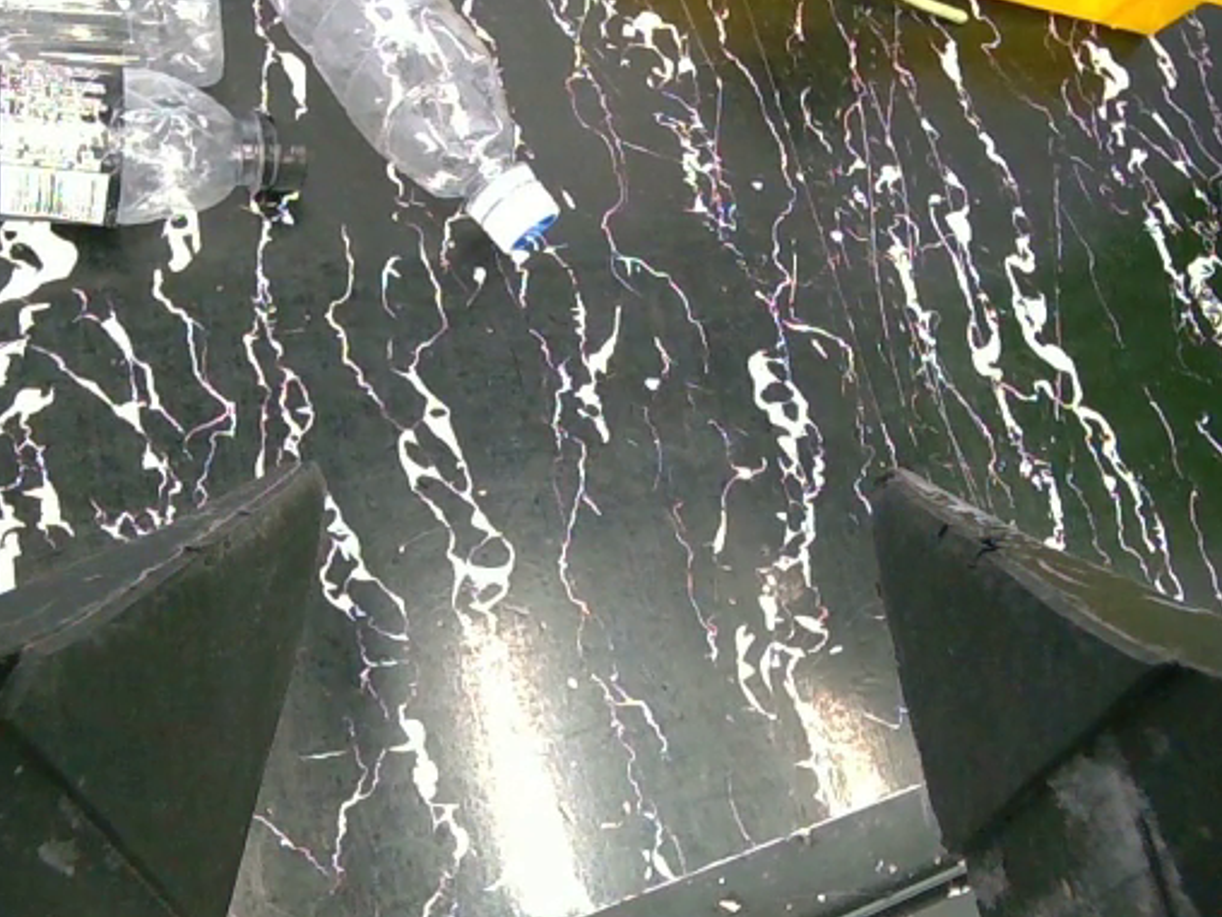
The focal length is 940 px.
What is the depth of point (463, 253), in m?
0.414
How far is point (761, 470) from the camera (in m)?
0.426
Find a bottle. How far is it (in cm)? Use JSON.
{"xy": [412, 73], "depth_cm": 37.2}
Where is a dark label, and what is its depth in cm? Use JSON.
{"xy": [54, 109], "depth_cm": 31.8}
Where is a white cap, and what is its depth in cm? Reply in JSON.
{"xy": [513, 210], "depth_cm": 37.9}
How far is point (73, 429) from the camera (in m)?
0.343
